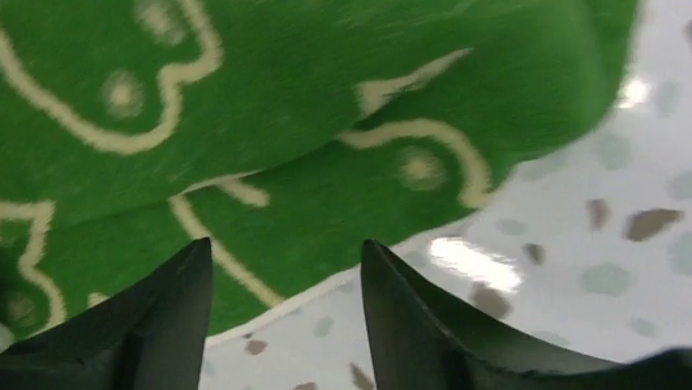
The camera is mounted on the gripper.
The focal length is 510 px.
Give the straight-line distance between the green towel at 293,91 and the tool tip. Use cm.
Around 7 cm
